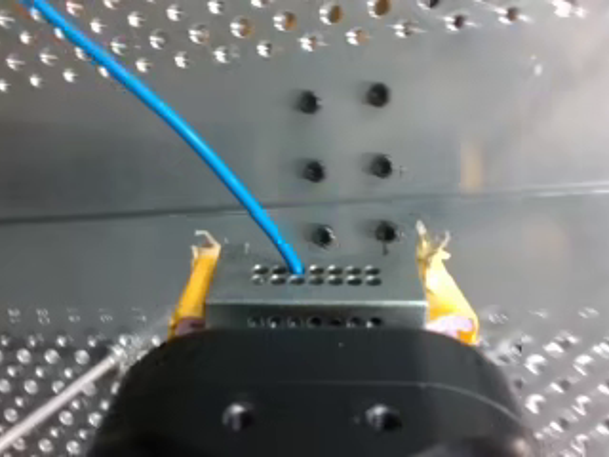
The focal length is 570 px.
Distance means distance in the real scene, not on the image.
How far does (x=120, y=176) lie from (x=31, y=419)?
0.120m

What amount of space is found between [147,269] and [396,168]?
13.9 centimetres

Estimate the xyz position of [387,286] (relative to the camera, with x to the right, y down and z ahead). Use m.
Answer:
(0.016, 0.011, 0.110)

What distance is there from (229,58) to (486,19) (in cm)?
11.0

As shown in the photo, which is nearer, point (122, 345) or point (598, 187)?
point (598, 187)

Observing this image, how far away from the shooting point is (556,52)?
0.731 ft

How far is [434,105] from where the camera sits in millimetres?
240

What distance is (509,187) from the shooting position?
239 millimetres

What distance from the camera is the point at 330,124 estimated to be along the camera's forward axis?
253mm

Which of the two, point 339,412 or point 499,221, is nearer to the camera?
point 339,412

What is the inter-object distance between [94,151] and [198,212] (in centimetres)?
6.1

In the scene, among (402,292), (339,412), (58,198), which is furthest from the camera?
(58,198)

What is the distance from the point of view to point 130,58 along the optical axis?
0.271m

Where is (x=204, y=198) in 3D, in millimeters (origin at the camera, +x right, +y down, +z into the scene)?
(-48, -14, 278)

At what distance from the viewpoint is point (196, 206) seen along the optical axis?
0.920 ft

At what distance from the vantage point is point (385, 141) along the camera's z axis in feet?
0.815

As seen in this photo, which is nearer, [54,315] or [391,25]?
[391,25]

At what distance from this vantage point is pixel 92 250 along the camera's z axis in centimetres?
30.4

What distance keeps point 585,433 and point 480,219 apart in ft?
0.366

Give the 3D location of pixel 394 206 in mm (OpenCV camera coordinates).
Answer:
(40, -10, 254)

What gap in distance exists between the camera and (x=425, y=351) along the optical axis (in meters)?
0.084

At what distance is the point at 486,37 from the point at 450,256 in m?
0.091

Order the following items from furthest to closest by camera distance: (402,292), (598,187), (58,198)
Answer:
(58,198)
(598,187)
(402,292)
